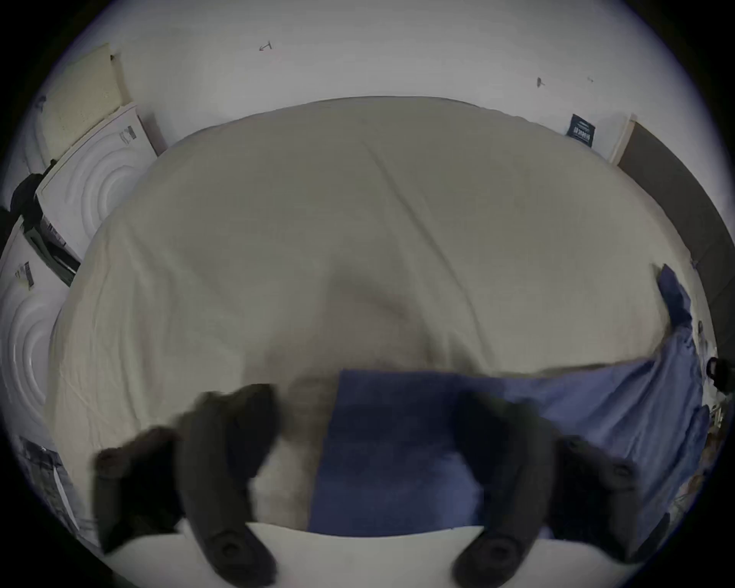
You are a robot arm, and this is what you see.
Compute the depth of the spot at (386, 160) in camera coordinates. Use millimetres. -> The camera is 212 mm from the spot at (386, 160).
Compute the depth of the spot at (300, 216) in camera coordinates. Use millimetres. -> The camera is 165 mm from the spot at (300, 216).
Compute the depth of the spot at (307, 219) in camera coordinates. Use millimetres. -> The camera is 163 mm from the spot at (307, 219).
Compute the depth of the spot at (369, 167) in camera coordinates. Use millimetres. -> The camera is 203 mm from the spot at (369, 167).
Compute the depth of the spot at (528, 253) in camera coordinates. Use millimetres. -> The camera is 141 mm from the spot at (528, 253).
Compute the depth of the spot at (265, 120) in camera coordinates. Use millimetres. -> The camera is 415 mm from the spot at (265, 120).
